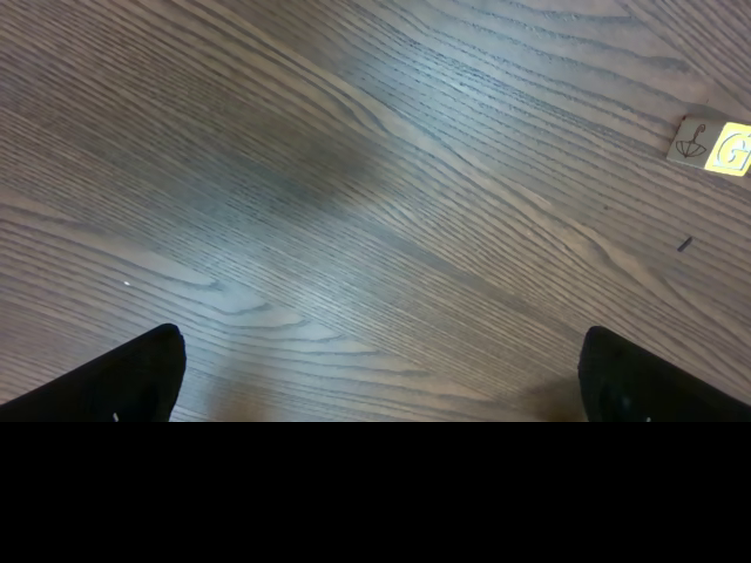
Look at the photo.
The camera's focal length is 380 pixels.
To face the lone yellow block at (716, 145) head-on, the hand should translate 0.21 m to the right and 0.01 m up.
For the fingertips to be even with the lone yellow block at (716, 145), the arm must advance 0.15 m.
